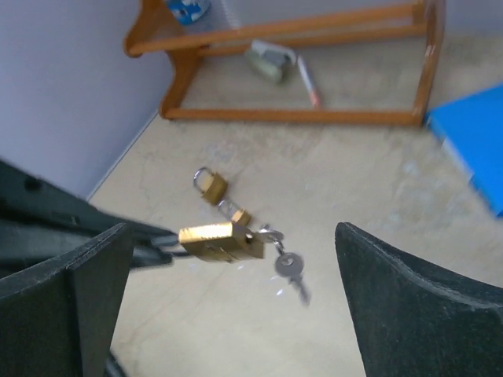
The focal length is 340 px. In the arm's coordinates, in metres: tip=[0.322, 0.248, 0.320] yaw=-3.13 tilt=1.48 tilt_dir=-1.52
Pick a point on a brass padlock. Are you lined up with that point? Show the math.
Brass padlock: pixel (218, 243)
Spot straight below the gripper: (252, 244)
Gap right in the image ≈ -0.015 m
Gap up in the image ≈ 0.002 m
Image right, in the arm's axes = (cos(yaw), sin(yaw)) = (cos(-3.13), sin(-3.13)) = (-1.000, -0.012)
Image up, in the arm's axes = (-sin(yaw), cos(yaw)) = (0.012, -1.000)
Move = gap right * image right + gap up * image up = -0.015 * (-1.000, -0.012) + 0.002 * (0.012, -1.000) = (0.015, -0.002) m
Target = tip + move = (0.322, 0.248) + (0.015, -0.002) = (0.337, 0.246) m
Distance to move = sqrt(0.015^2 + (-0.002)^2) = 0.015 m
Lined up (within 0.02 m)? 0.015 < 0.02, so yes
